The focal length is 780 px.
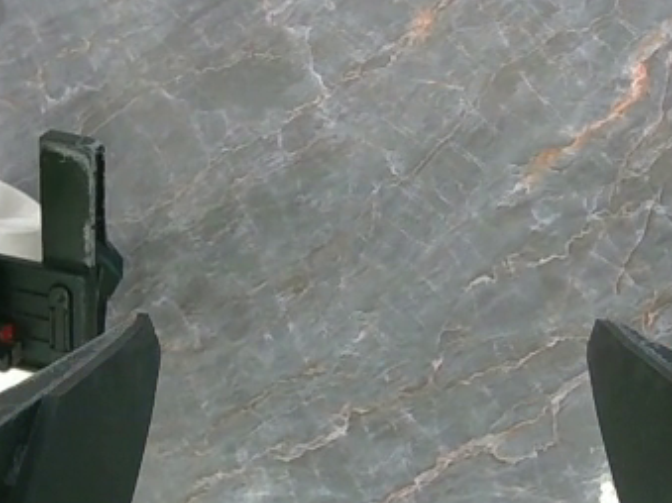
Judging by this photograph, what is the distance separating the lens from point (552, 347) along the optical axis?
13.46 inches

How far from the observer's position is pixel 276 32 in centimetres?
42.0

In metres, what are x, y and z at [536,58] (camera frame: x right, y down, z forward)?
(0.100, -0.097, 0.381)

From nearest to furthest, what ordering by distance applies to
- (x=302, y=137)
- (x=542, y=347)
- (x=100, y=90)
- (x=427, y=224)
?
(x=542, y=347), (x=427, y=224), (x=302, y=137), (x=100, y=90)

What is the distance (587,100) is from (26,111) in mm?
306

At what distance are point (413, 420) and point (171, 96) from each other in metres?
0.22

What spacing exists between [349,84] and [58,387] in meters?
0.31

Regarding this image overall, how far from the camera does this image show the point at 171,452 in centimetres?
37.1

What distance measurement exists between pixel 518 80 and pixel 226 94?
0.503 ft

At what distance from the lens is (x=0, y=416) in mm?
99

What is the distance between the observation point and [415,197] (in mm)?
376

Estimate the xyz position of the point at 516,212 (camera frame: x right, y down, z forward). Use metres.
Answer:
(0.086, -0.018, 0.362)

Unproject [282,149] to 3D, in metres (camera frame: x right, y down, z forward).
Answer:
(-0.027, -0.053, 0.400)

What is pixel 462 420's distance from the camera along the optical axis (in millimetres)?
343

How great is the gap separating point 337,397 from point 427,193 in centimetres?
10.6

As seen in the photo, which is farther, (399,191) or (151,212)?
(151,212)

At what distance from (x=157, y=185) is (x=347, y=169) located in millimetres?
102

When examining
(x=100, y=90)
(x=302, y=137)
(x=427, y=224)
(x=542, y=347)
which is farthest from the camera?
(x=100, y=90)

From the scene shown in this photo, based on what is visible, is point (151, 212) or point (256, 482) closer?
point (256, 482)

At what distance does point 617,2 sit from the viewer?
0.38 m

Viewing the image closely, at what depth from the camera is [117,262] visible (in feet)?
1.23

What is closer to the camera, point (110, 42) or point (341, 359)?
point (341, 359)

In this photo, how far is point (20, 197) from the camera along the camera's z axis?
0.41 metres
